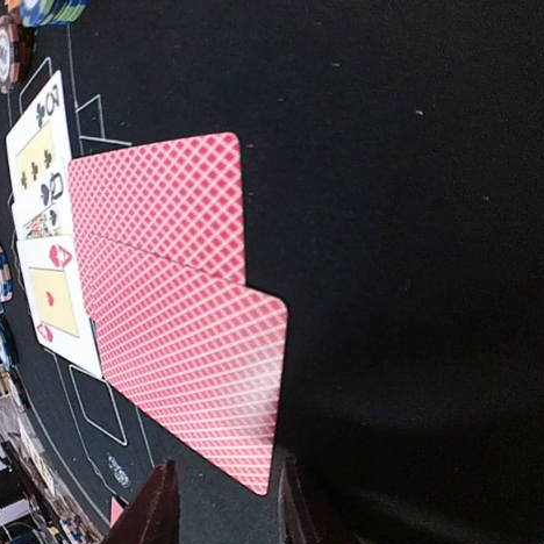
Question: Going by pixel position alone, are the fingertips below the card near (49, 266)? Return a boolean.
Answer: True

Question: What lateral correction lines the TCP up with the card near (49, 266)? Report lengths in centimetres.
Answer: Left by 8.7cm

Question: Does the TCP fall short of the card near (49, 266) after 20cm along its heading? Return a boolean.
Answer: False

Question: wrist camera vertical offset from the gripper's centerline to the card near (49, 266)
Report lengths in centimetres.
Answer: Up by 1.6cm

